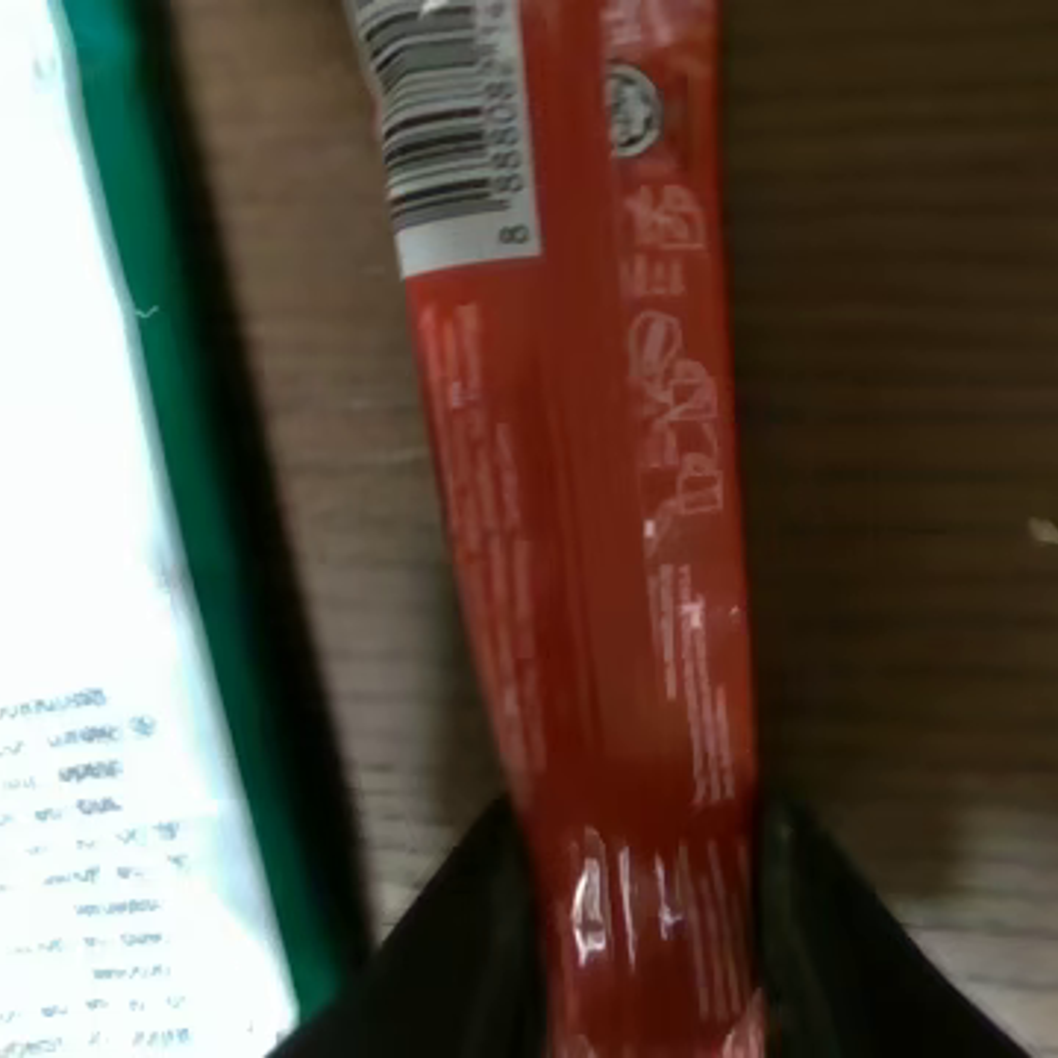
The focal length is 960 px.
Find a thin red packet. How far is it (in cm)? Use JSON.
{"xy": [545, 92], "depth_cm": 7.7}
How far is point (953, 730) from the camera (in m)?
0.095
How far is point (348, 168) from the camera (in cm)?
9.5
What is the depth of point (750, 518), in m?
0.095
